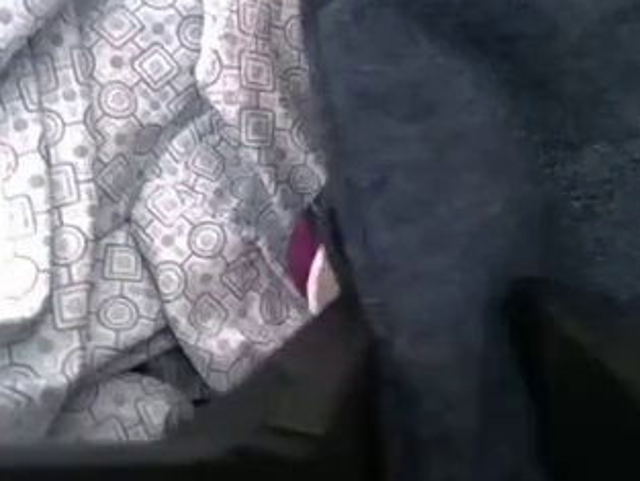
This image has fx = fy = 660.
1. What's the length of the vector from the surface at (166, 414) to the dark garment at (596, 142)?
A. 48 mm B. 26 mm C. 88 mm
C
2. Can you tell me whether the surface at (21, 164) or the dark garment at (596, 142) is closer to the camera?
A. the surface at (21, 164) B. the dark garment at (596, 142)
B
3. Could you check which is nearer to the camera, the surface at (289, 56) or the surface at (448, 142)?
A. the surface at (289, 56) B. the surface at (448, 142)
B
4. Say the depth of the surface at (166, 414).
A. 378 mm B. 217 mm C. 659 mm D. 124 mm
D
5. Estimate depth: the surface at (506, 23).
A. 55 mm B. 94 mm
B
6. How far does the surface at (31, 400) lie from the point of view of this shot?
A. 67 mm B. 42 mm C. 106 mm
C
7. what depth is the surface at (440, 469) at
A. 40 mm B. 19 mm C. 85 mm D. 9 mm
C
